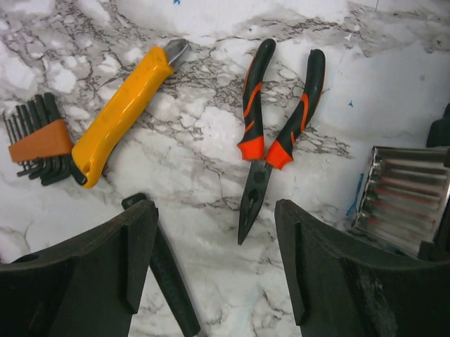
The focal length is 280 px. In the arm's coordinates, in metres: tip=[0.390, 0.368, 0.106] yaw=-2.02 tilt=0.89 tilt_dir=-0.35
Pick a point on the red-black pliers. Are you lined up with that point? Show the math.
Red-black pliers: pixel (281, 140)
Where the gripper would land if it went straight down: (231, 195)
Offset right in the picture ≈ 0.040 m
Offset up in the picture ≈ 0.043 m
Picture right, in the arm's axes = (cos(yaw), sin(yaw)) = (cos(-2.02), sin(-2.02)) = (-0.434, -0.901)
Picture up, in the arm's axes = (-sin(yaw), cos(yaw)) = (0.901, -0.434)
Move = offset right · picture right + offset up · picture up = 0.040 · (-0.434, -0.901) + 0.043 · (0.901, -0.434) = (0.021, -0.055) m
Goal = tip + move = (0.390, 0.368) + (0.021, -0.055) = (0.411, 0.313) m
Distance to move = √(0.021² + (-0.055)²) = 0.059 m
Lined up (within 0.02 m)? 0.059 ≥ 0.02, so no
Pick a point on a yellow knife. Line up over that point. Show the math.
Yellow knife: pixel (123, 116)
Where the gripper would land if it went straight down: (231, 195)
Offset right in the picture ≈ -0.083 m
Offset up in the picture ≈ 0.064 m
Picture right, in the arm's axes = (cos(yaw), sin(yaw)) = (cos(-2.02), sin(-2.02)) = (-0.434, -0.901)
Picture up, in the arm's axes = (-sin(yaw), cos(yaw)) = (0.901, -0.434)
Move = offset right · picture right + offset up · picture up = -0.083 · (-0.434, -0.901) + 0.064 · (0.901, -0.434) = (0.094, 0.047) m
Goal = tip + move = (0.390, 0.368) + (0.094, 0.047) = (0.484, 0.415) m
Distance to move = √(0.094² + 0.047²) = 0.105 m
Lined up to begin with (within 0.02 m)? 0.105 ≥ 0.02, so no
